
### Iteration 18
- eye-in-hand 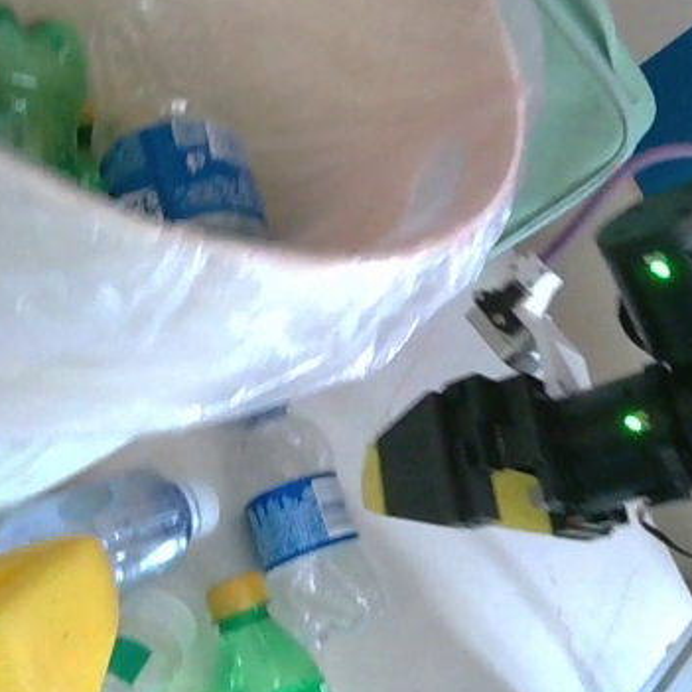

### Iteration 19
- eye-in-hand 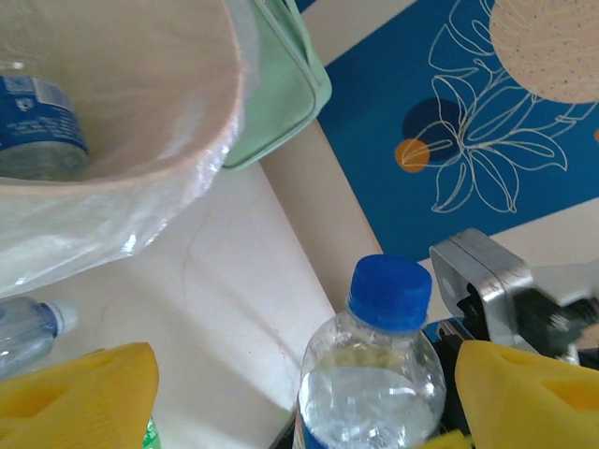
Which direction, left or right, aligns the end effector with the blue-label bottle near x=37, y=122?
I'd say left.
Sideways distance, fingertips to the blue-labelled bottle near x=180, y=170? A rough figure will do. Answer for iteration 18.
Estimate: 100 mm to the left.
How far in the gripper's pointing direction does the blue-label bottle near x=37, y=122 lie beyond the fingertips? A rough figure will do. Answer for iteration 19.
152 mm from the fingertips.
